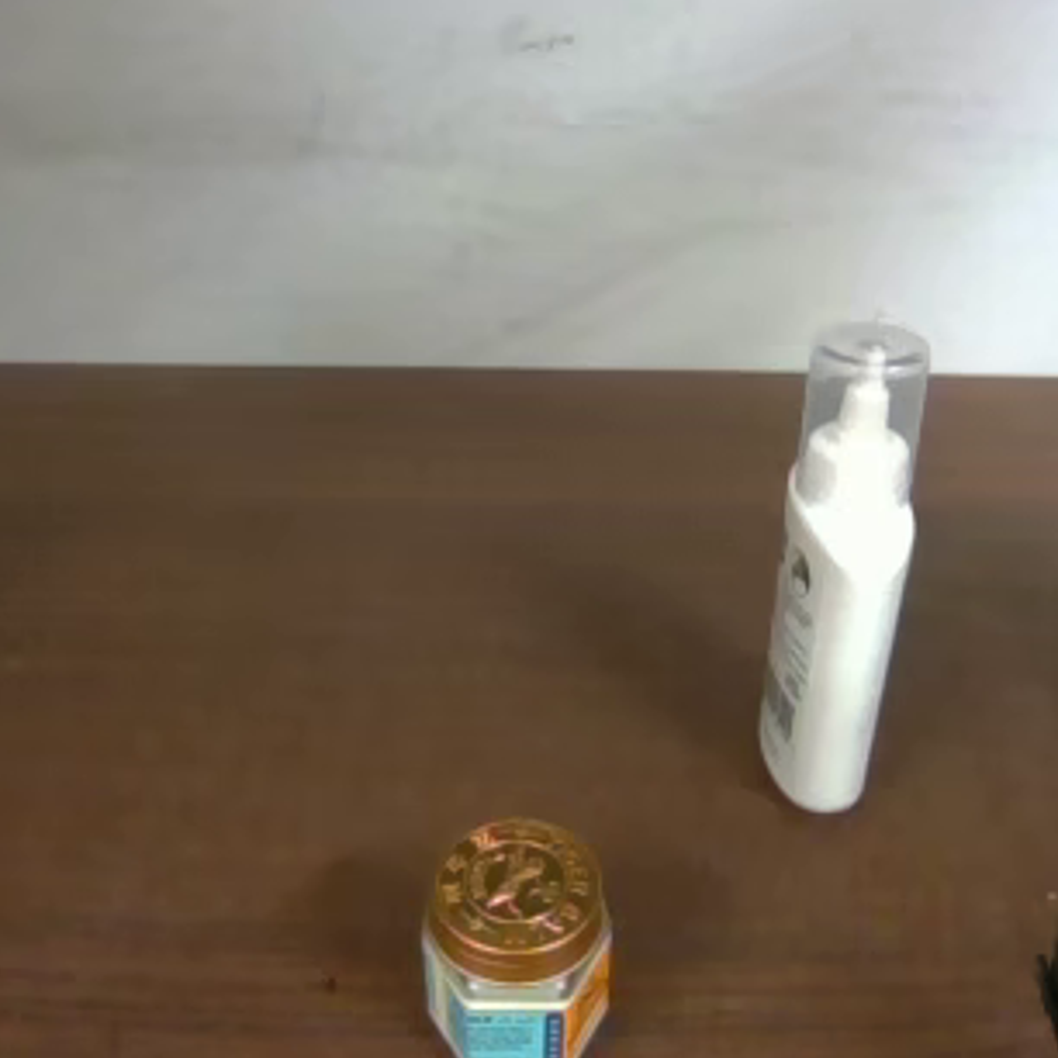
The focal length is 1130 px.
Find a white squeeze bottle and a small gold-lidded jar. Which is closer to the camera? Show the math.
White squeeze bottle: pixel (852, 530), depth: about 29.5 cm
Small gold-lidded jar: pixel (513, 928), depth: about 24.9 cm
Comparison: 24.9 < 29.5
Answer: small gold-lidded jar
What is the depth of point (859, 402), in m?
0.290
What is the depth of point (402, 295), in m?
0.622
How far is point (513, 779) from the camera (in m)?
0.356
